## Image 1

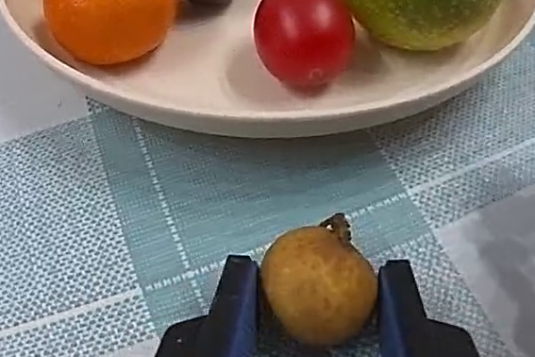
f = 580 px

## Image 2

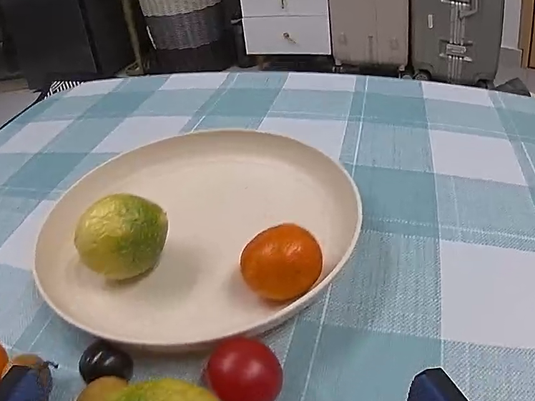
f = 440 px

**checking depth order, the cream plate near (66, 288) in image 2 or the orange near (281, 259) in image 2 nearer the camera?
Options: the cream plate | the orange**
the orange

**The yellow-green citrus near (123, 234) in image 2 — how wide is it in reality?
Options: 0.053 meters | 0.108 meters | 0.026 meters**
0.053 meters

